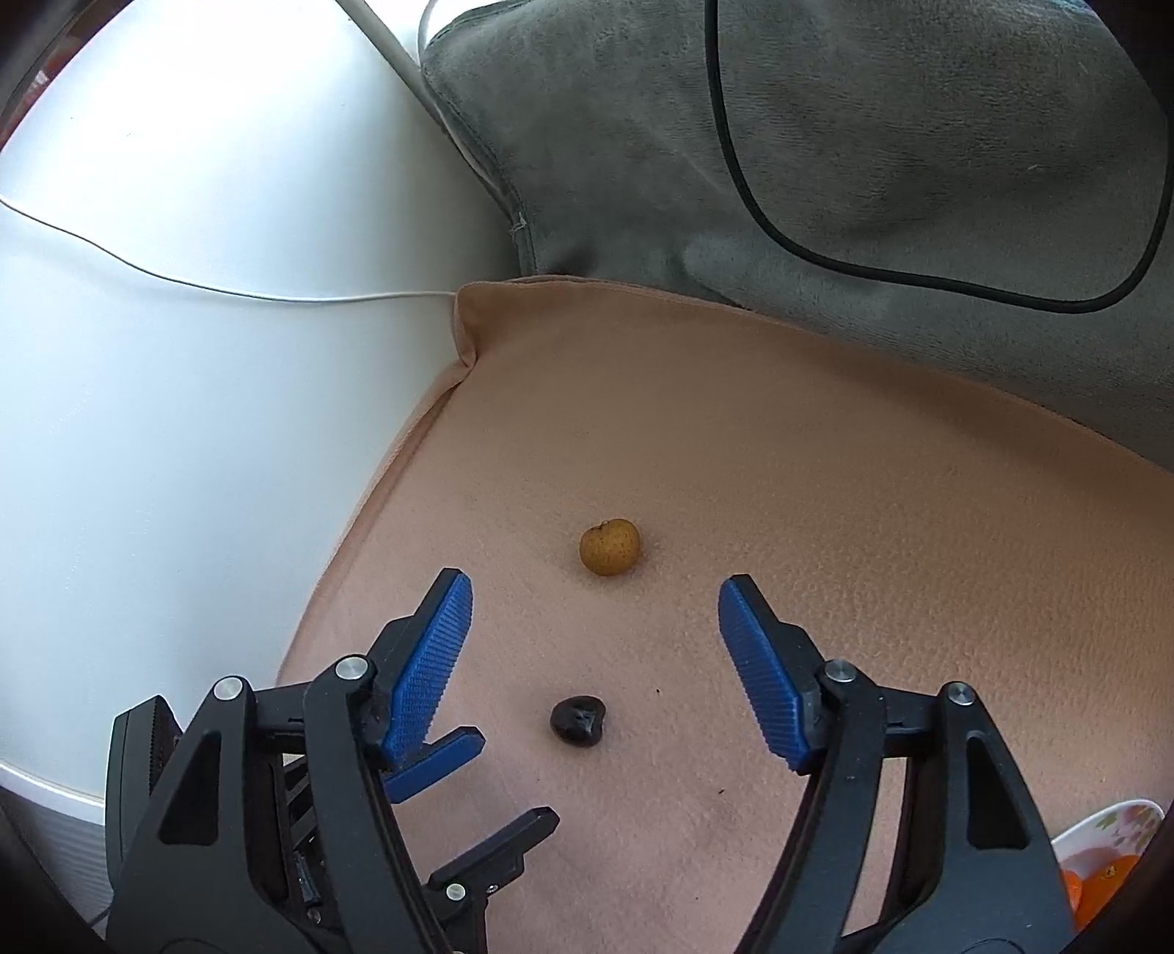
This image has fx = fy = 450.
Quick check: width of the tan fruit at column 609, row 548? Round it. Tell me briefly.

Somewhere near 3 cm.

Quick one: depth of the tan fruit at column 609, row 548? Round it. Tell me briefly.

That's 19 cm.

